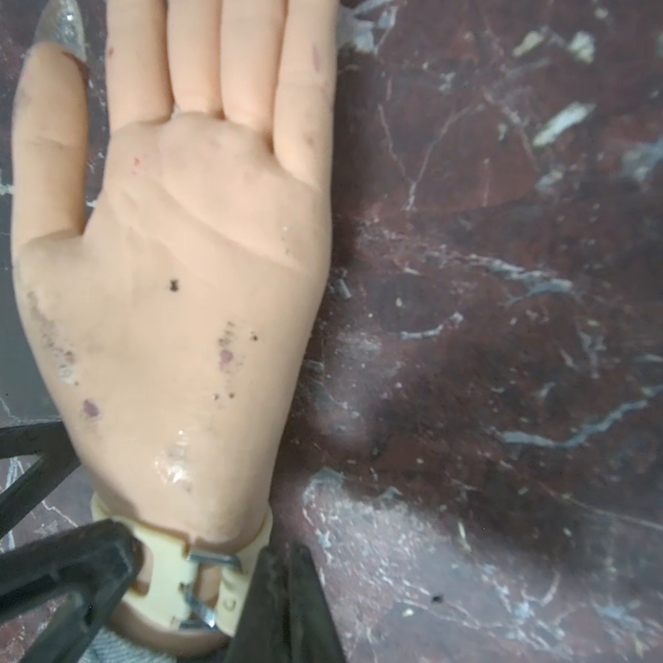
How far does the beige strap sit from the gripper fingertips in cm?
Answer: 3.3 centimeters.
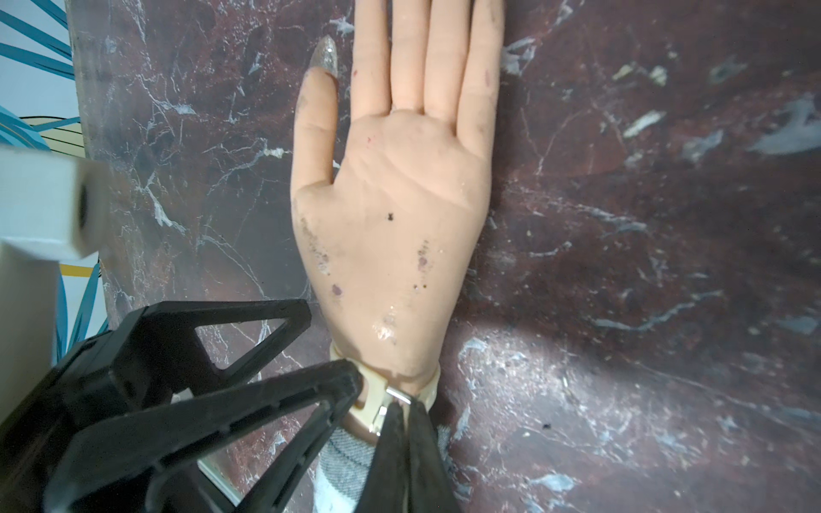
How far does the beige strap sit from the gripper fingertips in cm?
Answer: 2.1 centimeters.
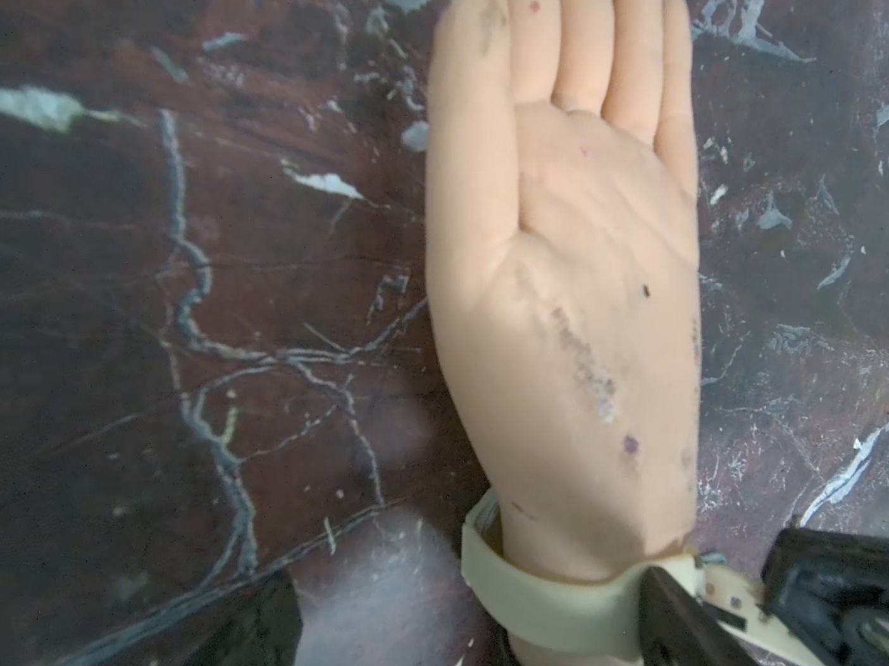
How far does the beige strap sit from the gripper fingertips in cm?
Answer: 2.6 centimeters.
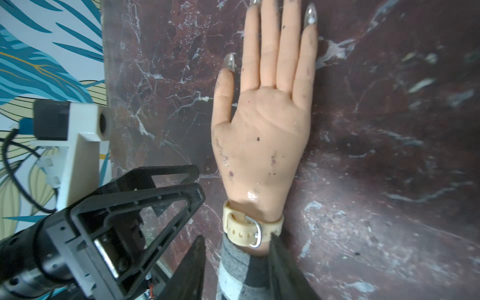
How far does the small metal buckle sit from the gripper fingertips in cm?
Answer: 3.7 centimeters.
